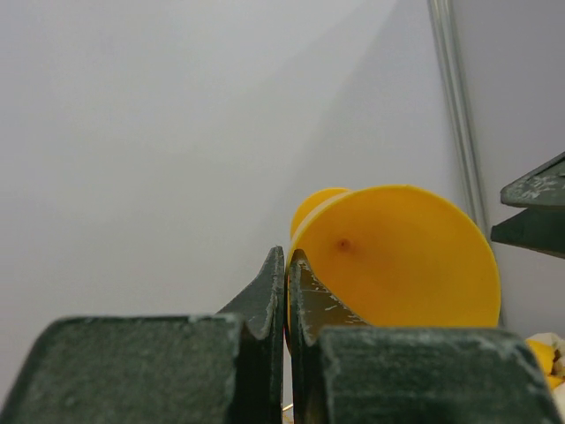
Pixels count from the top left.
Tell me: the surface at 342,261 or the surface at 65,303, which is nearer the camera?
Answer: The surface at 342,261.
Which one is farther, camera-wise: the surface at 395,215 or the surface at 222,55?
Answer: The surface at 222,55.
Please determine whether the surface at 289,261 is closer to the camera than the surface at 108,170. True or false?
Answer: True.
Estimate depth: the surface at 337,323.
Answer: 34 mm.
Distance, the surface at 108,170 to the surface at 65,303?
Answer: 207 mm.
